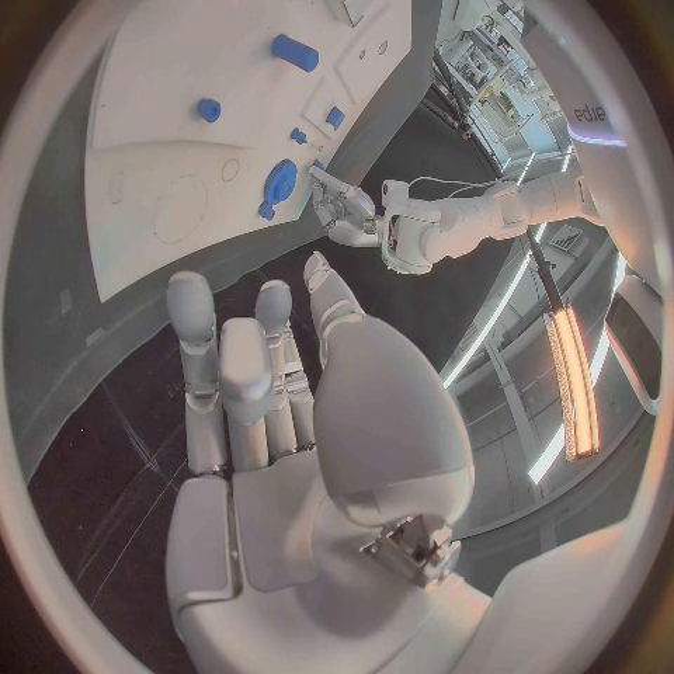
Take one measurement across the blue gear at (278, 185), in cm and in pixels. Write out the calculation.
Real size ≈ 6.2 cm
Endpoints: (270, 204), (291, 160)
Size in the image = sqrt((291 - 270)^2 + (204 - 160)^2) = 49 px
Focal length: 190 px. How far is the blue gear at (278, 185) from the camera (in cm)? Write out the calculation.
Distance from the camera = focal length * real size / size in the image = 190 * 6.2 / 49 = 24.0 cm
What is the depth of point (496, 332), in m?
1.968
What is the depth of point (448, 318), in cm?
110.2
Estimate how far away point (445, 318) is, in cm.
110.6
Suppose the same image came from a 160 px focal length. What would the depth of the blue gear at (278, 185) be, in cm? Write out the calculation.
Distance from the camera = focal length * real size / size in the image = 160 * 6.2 / 49 = 20.2 cm
